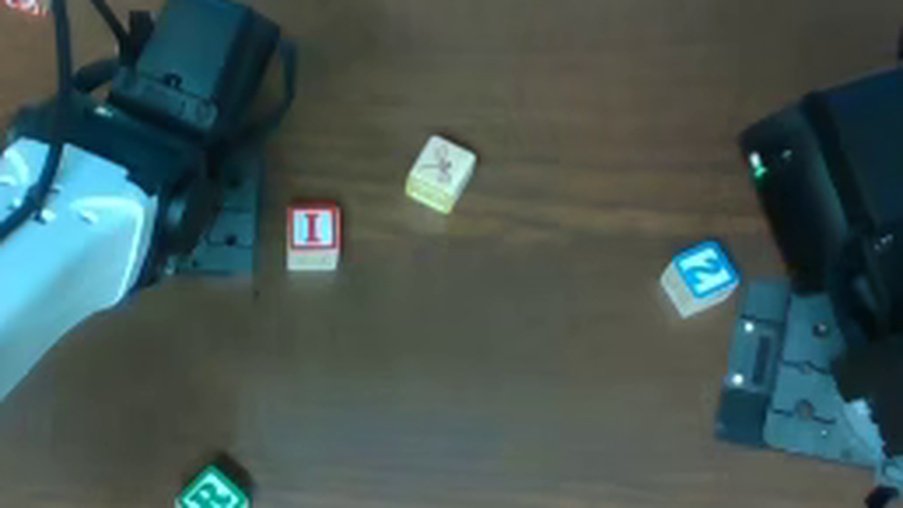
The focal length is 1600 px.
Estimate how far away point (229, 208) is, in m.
0.840
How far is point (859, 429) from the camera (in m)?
0.506
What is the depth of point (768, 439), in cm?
61.4
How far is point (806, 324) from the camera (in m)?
0.612
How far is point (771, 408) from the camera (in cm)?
61.4
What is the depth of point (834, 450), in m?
0.606
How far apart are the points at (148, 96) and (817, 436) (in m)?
0.320
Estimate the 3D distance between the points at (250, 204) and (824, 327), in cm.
32.7
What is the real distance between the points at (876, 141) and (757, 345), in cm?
15.9
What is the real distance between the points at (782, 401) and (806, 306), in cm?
3.7
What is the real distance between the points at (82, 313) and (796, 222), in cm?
26.9
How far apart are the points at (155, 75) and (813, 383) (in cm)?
31.1
